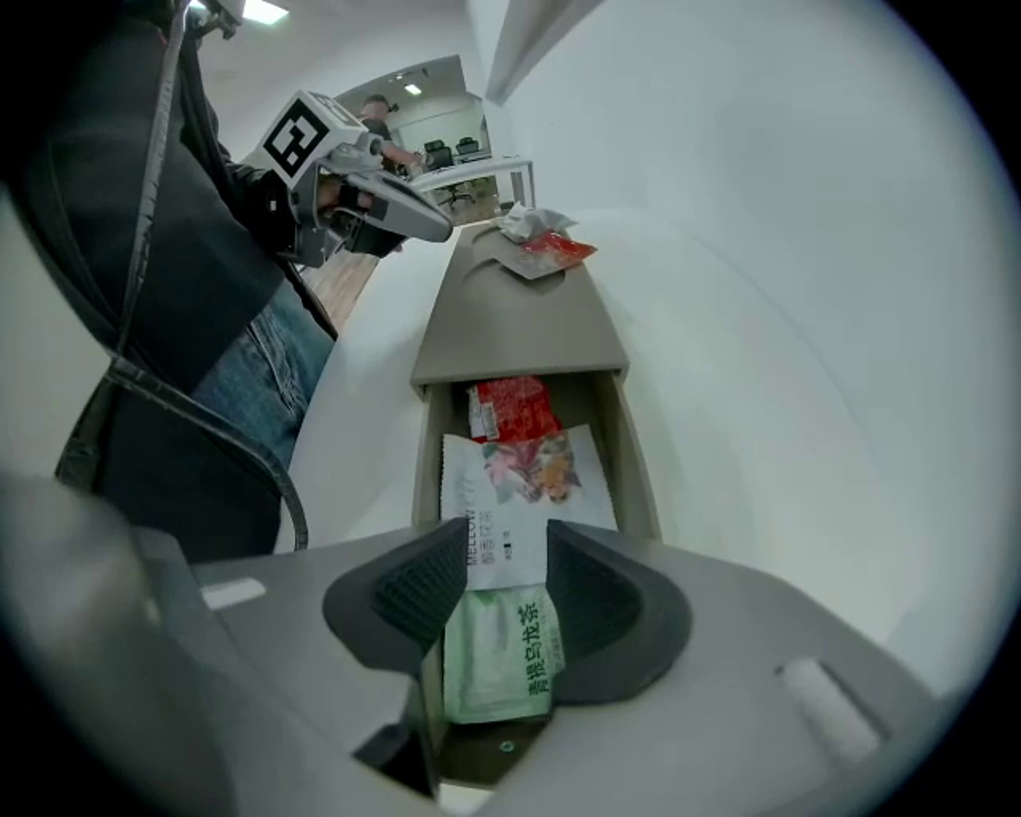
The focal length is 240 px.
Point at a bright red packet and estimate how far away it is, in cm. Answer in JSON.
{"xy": [516, 410], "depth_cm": 15.9}
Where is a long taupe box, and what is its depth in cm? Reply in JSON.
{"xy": [519, 318], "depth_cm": 14.1}
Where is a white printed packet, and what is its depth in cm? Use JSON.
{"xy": [535, 477], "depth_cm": 13.1}
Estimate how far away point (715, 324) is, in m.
0.204
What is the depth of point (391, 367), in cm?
23.3
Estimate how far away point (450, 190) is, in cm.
305.3
